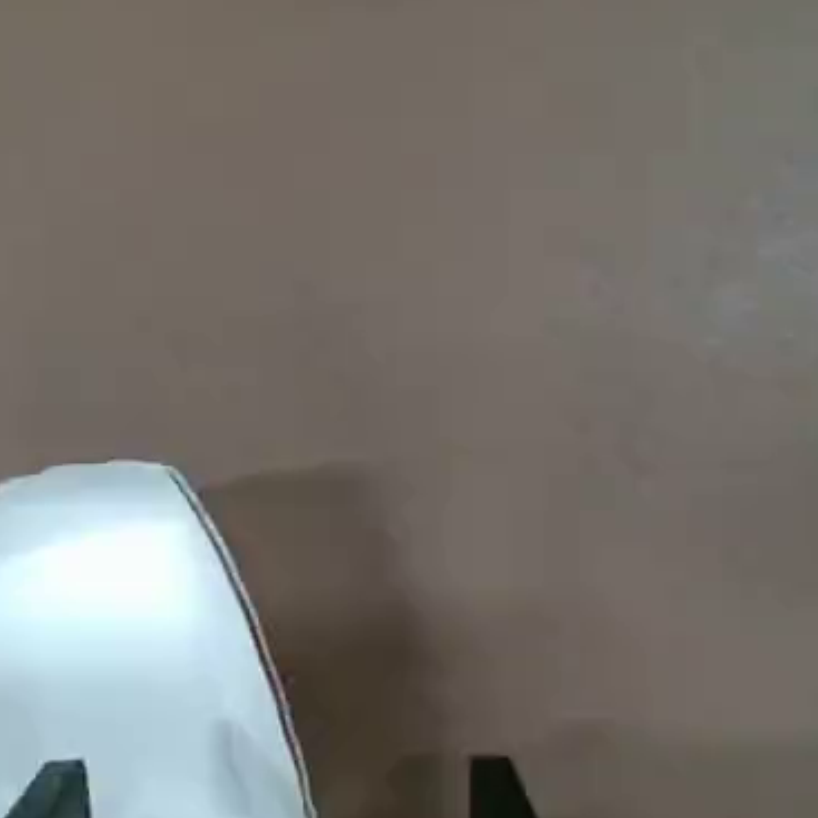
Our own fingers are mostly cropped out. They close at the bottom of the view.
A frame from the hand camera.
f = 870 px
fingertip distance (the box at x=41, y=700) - 4.5 centimetres
